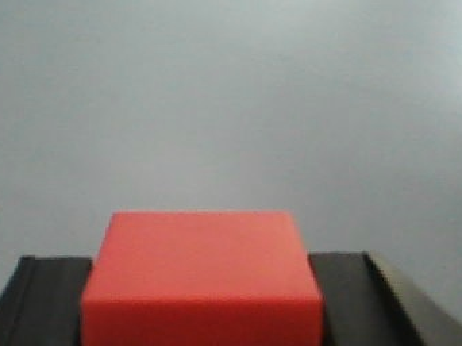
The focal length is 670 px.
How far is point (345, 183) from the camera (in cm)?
150.4
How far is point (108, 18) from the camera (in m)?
1.926
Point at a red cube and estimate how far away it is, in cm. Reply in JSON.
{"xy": [204, 306], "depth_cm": 9.6}
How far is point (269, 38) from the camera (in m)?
1.898
